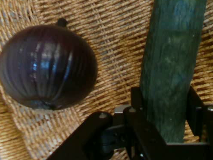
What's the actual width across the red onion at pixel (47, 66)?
Somewhere near 7.6 cm.
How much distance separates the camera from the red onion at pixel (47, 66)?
Around 19.2 cm.
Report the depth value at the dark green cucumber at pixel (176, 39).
Maybe 17.6 cm.
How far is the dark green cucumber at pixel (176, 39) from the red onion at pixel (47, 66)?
About 9.3 cm apart.
